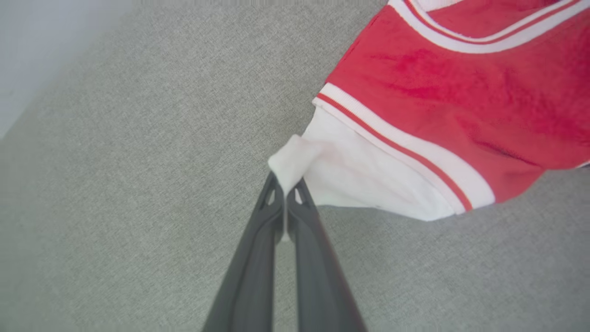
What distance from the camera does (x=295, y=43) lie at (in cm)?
17.4

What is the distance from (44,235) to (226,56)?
0.237m

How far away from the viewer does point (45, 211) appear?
0.651ft

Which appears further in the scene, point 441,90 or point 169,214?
point 169,214

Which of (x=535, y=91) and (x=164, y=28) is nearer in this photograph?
(x=535, y=91)

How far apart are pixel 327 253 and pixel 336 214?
98mm

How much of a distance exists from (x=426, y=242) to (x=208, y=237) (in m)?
0.156

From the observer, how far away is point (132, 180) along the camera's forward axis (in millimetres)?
183

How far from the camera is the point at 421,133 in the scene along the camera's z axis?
145mm

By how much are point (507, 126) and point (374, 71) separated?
0.092 m

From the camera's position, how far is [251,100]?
174mm

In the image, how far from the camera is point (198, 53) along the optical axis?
18.7 cm

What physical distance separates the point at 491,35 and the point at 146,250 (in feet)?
0.992

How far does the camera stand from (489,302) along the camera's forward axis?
0.482 feet

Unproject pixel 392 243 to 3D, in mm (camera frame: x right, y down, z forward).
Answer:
(68, 59, 153)

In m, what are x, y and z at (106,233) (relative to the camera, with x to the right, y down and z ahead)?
(-0.157, 0.063, 0.183)

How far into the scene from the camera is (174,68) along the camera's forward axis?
0.620 ft

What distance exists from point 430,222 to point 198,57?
0.713 feet

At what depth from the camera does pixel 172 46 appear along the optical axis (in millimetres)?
193

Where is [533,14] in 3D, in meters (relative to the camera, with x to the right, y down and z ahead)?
(0.168, -0.101, 0.146)
